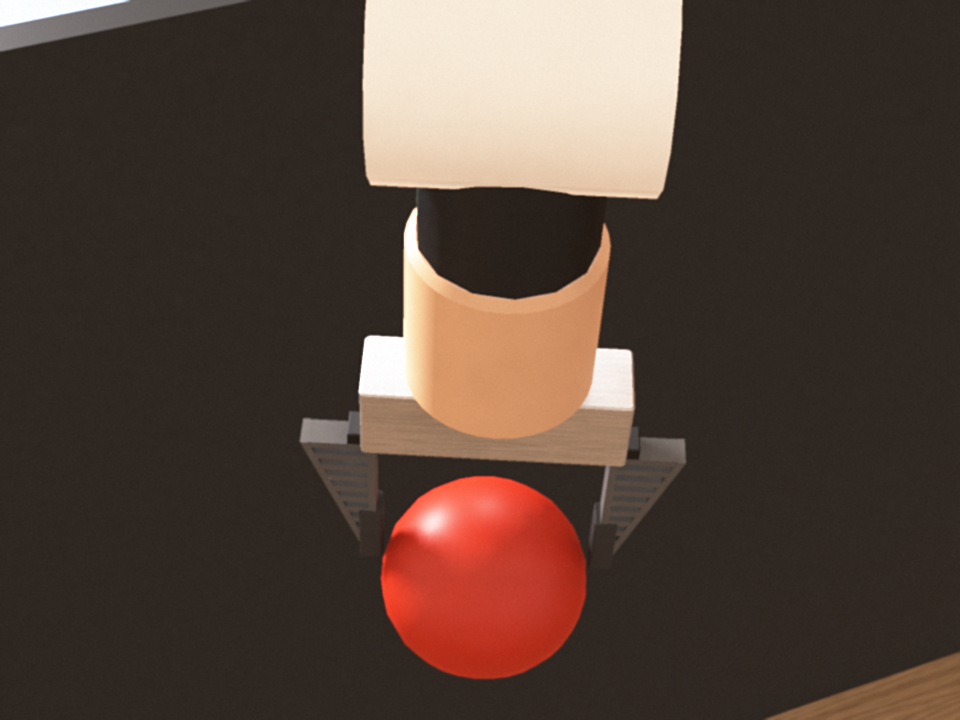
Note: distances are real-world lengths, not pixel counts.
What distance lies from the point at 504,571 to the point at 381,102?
0.234 meters

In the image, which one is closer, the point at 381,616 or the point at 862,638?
the point at 381,616

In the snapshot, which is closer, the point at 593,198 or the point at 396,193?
the point at 593,198

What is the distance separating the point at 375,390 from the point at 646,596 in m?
0.940

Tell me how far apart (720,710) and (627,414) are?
120.7 cm

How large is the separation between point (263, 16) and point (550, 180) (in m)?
0.431

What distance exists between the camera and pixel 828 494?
1451 millimetres

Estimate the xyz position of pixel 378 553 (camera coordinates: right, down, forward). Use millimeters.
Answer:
(-40, 77, 650)

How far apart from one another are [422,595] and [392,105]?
0.795ft

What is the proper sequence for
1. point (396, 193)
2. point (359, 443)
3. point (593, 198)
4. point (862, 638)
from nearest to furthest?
point (593, 198), point (359, 443), point (396, 193), point (862, 638)

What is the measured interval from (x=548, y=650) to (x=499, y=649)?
0.075ft

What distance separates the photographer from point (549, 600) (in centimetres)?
62.8

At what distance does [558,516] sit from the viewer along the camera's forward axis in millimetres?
648

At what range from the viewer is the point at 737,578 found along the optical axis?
1.506 metres

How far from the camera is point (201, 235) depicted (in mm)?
950

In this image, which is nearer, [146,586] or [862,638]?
[146,586]

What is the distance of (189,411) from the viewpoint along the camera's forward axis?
3.476 feet

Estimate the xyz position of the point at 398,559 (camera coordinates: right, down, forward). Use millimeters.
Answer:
(-32, 78, 638)

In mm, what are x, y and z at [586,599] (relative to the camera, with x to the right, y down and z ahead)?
(93, 209, 1432)

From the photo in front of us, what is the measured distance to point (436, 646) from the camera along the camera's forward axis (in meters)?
0.634

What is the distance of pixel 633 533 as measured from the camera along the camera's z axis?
137.8 cm

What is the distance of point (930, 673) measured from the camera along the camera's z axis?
180.9cm

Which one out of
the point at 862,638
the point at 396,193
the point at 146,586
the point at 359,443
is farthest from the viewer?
the point at 862,638
